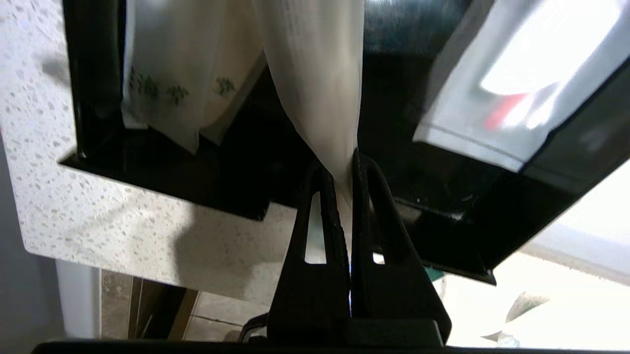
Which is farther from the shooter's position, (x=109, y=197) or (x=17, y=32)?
(x=109, y=197)

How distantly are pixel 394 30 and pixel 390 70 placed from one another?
0.056 feet

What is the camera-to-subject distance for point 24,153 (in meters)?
0.183

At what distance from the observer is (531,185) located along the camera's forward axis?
0.513 feet

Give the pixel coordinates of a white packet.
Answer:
(315, 84)

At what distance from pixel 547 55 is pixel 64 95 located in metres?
0.224

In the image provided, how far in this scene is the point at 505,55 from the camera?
12.7cm

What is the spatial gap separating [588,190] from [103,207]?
26.2 centimetres

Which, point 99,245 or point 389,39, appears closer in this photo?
point 389,39

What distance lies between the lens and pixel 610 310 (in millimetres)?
267

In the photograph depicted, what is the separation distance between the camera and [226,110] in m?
0.147

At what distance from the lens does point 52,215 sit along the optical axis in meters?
0.212

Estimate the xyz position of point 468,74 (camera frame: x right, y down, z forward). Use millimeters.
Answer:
(64, -43, 132)

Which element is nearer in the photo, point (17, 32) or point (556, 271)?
point (17, 32)

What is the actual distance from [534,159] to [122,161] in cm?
18.9

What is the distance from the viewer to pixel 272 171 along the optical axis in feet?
0.538

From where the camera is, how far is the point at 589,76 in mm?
131

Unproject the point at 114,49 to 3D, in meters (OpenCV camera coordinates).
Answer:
(-0.076, -0.050, 0.122)
